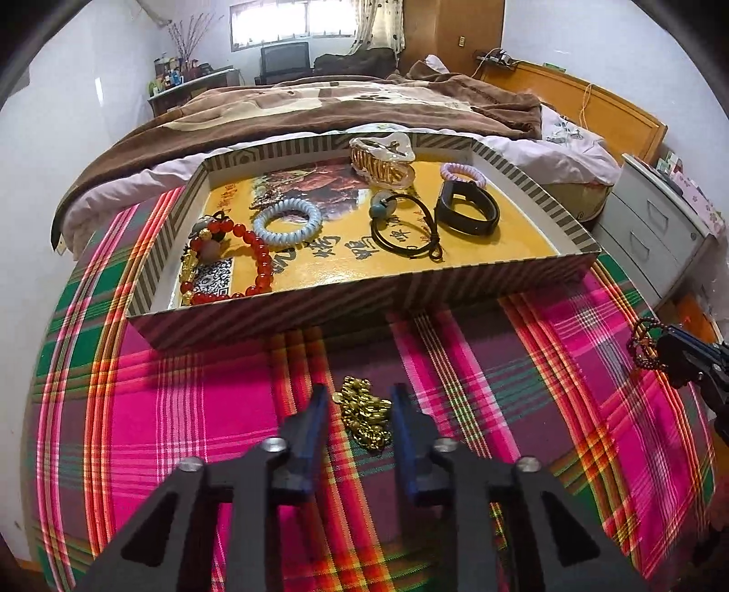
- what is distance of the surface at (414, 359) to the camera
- 5.6 in
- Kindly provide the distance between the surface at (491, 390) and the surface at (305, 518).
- 4.3 in
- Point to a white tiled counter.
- I don't see any white tiled counter in this image.
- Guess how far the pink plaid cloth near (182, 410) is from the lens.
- 4.7 in
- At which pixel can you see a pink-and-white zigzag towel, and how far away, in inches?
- I can't tell, because I don't see any pink-and-white zigzag towel.
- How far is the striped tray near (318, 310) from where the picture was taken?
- 5.5 in
